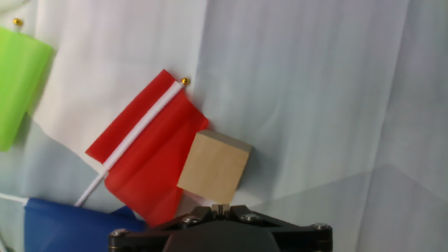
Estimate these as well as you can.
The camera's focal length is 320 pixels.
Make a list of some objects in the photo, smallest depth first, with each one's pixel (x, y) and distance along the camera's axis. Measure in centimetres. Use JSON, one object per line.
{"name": "wooden block", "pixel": [215, 164], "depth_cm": 31.6}
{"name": "green flag", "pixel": [24, 59], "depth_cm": 37.6}
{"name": "red flag", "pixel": [145, 177], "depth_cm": 37.7}
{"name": "blue flag", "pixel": [50, 227], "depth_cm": 38.5}

